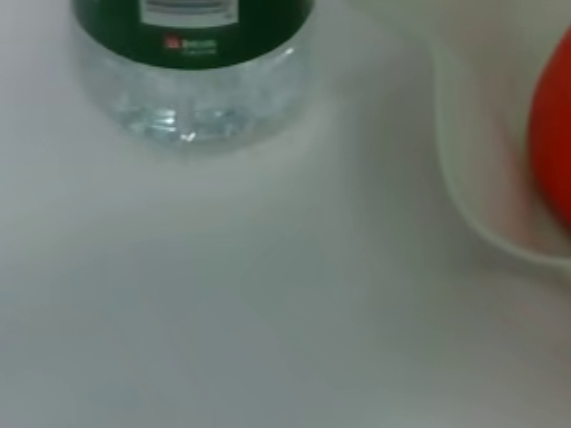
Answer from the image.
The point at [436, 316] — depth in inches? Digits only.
10.0
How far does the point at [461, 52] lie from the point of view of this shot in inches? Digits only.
10.4
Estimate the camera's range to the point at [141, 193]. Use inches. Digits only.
10.9
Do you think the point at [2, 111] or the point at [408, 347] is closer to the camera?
point at [408, 347]
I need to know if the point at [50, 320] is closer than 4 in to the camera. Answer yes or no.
no
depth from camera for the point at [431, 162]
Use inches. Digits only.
11.3
